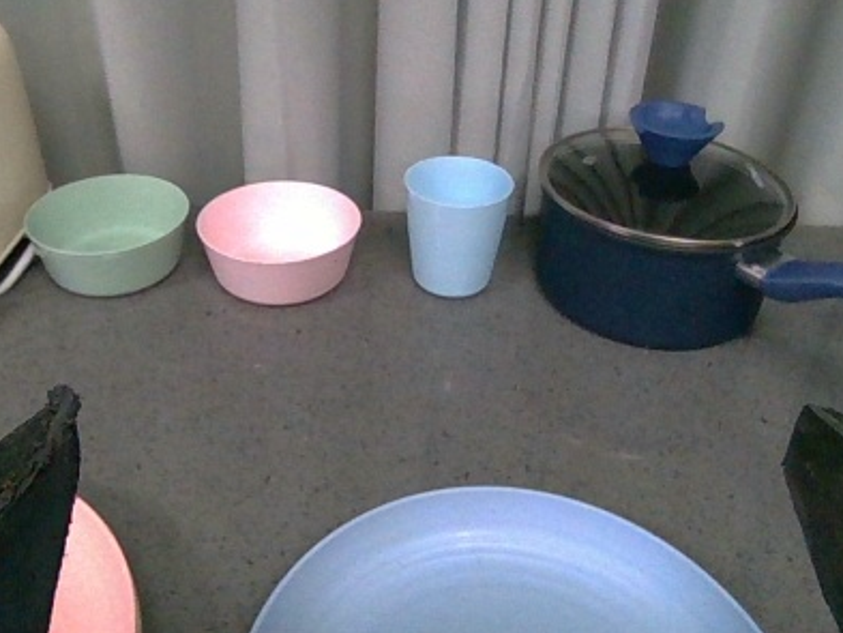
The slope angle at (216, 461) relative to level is 0 deg.
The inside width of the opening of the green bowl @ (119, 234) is 4 in.
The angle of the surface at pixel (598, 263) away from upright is 2 deg.
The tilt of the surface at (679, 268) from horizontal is 89 deg.
